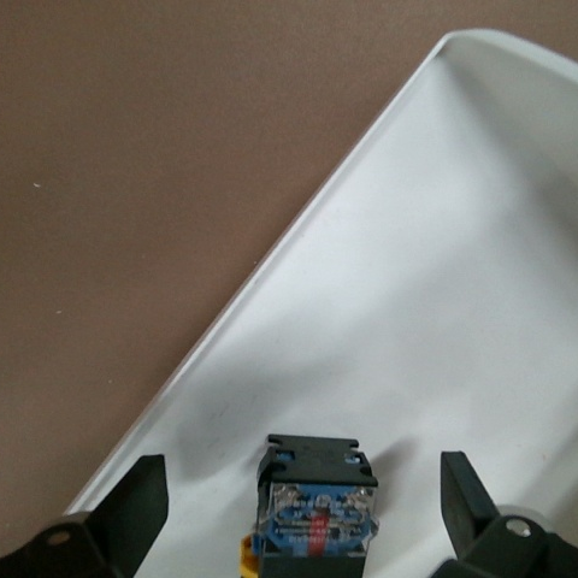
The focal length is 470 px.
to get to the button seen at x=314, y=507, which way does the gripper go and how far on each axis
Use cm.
right by 0.5cm, down by 0.2cm, back by 2.5cm
